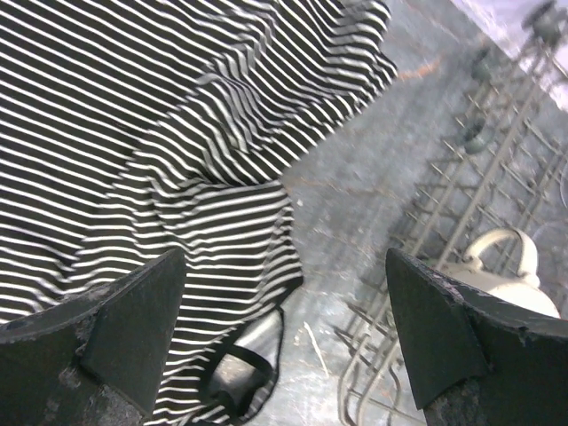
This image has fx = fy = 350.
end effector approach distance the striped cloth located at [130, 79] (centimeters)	18
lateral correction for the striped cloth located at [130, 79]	left
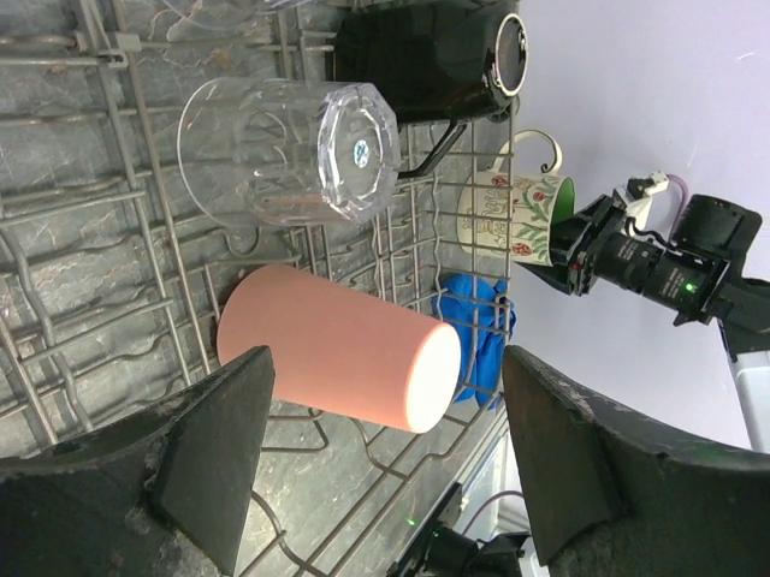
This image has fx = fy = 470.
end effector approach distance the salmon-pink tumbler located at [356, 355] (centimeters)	5
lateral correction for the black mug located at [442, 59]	right
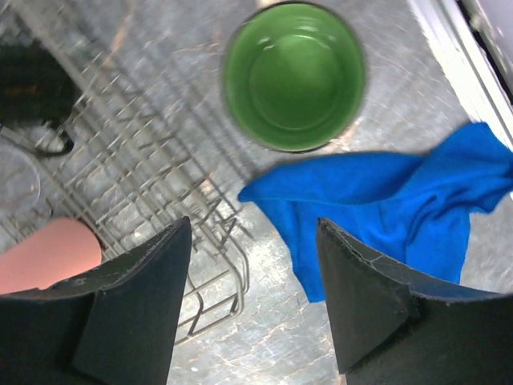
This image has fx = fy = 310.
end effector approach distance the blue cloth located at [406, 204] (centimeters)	11
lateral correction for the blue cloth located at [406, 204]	right
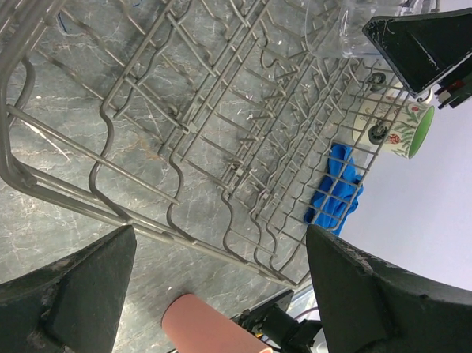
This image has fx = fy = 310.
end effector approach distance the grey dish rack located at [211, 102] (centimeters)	19
